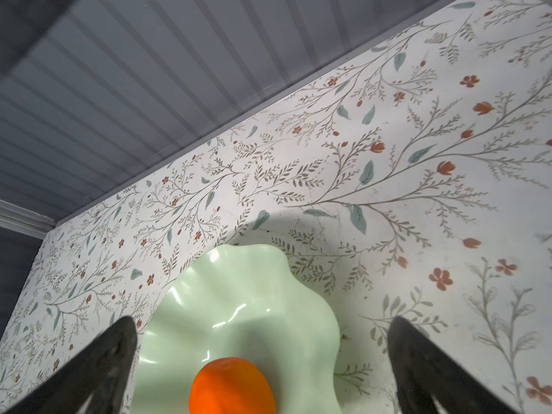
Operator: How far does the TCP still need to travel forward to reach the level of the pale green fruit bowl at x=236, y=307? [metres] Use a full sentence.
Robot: In the gripper's forward direction, the gap from the tips to the pale green fruit bowl at x=236, y=307 measures 0.146 m.
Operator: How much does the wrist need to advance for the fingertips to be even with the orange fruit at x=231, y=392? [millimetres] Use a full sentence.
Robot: The forward offset of the orange fruit at x=231, y=392 from the gripper's fingertips along the gripper's pointing direction is 54 mm.
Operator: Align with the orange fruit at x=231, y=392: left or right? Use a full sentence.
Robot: Compared with the jaws, the orange fruit at x=231, y=392 is off to the left.
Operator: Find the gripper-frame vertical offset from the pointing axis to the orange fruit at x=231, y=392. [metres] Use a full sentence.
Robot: The TCP, moving up or down in the gripper frame to center on the orange fruit at x=231, y=392, needs to go 0.149 m down.
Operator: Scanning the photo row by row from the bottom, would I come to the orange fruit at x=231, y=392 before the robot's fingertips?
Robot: Yes.
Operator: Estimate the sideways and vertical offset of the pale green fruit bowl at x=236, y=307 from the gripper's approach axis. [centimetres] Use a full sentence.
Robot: The alignment correction needed for the pale green fruit bowl at x=236, y=307 in the end effector's frame is 2.9 cm left and 16.7 cm down.
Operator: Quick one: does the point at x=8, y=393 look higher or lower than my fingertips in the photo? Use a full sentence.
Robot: In the photo, the point at x=8, y=393 appears lower than the fingertips.
